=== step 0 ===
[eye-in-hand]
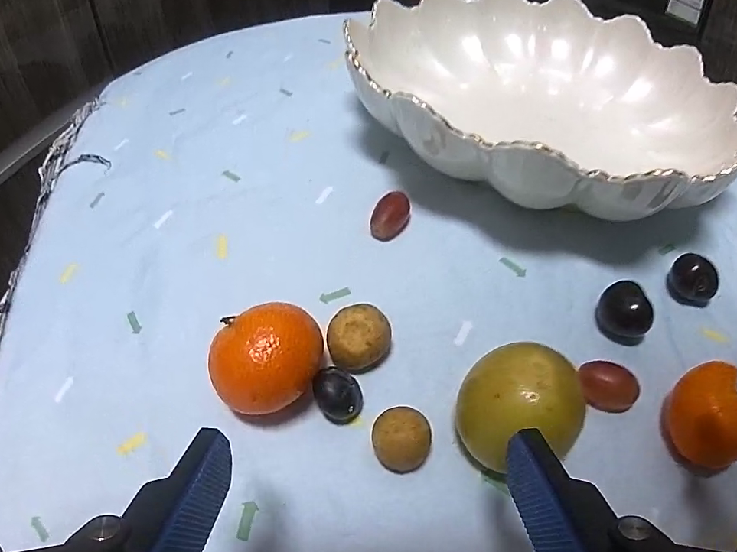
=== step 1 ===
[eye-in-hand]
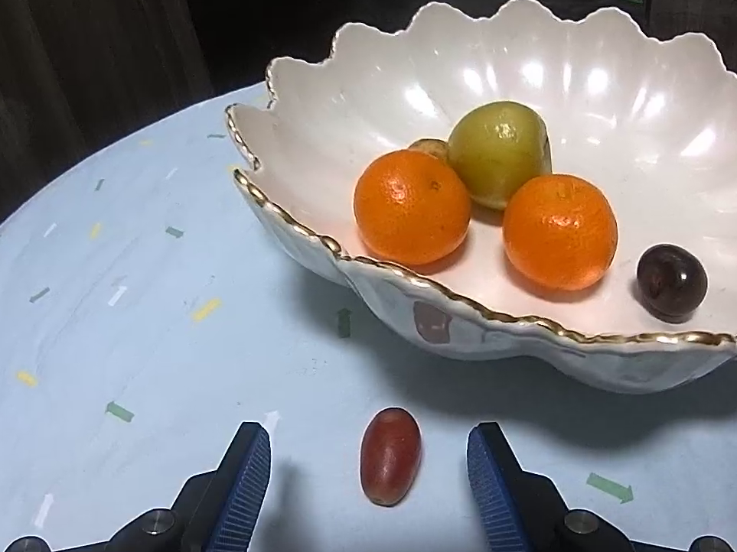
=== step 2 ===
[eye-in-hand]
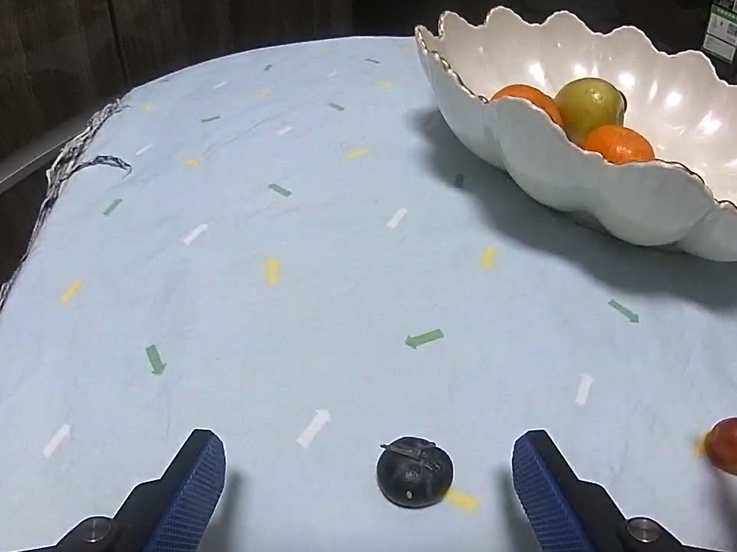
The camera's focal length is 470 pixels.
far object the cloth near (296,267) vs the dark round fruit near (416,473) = The cloth
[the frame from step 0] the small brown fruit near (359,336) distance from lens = 18.4 centimetres
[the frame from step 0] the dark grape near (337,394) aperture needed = 1.8 centimetres
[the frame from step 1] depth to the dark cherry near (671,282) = 13.9 centimetres
